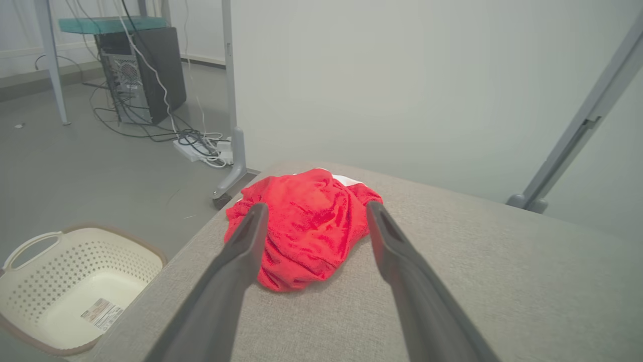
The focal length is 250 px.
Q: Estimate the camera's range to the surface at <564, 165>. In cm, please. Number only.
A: 66.9
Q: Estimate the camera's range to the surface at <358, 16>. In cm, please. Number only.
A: 61.8
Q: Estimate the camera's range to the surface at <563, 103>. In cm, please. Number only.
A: 59.0
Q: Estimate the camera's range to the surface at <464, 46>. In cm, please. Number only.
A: 58.9
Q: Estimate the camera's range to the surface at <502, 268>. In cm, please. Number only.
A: 29.9
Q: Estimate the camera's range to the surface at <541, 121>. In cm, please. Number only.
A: 62.6
